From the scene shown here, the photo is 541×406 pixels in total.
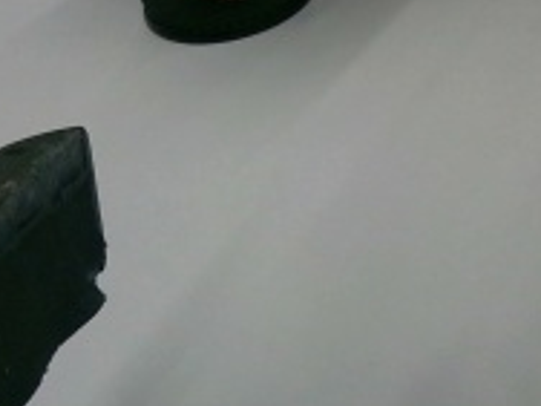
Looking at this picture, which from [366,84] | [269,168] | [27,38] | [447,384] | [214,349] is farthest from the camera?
[27,38]

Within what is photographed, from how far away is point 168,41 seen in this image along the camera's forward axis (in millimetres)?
286

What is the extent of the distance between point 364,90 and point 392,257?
0.081 meters

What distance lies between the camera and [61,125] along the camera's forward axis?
0.256 meters

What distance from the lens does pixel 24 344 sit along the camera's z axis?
0.079m

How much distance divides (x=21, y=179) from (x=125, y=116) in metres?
0.175

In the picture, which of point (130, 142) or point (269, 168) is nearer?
point (269, 168)

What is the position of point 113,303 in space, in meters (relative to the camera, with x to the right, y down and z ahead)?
(-0.044, 0.028, 0.184)

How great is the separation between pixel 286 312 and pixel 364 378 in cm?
2.9

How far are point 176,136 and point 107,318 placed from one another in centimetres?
7.8

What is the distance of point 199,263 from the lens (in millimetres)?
188

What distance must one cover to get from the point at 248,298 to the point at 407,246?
47 millimetres

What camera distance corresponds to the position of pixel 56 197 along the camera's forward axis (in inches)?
3.36

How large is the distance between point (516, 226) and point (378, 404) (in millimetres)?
66

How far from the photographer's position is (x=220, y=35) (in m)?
0.275

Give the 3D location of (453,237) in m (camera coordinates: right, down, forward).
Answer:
(0.052, 0.010, 0.174)

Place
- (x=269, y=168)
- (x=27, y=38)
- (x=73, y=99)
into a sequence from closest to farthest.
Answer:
1. (x=269, y=168)
2. (x=73, y=99)
3. (x=27, y=38)

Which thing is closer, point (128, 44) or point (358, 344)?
point (358, 344)

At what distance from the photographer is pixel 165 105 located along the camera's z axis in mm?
250

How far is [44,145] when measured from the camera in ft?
0.292

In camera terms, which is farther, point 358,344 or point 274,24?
point 274,24

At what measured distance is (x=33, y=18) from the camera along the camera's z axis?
0.331m

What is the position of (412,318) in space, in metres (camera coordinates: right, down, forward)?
(0.037, 0.030, 0.158)
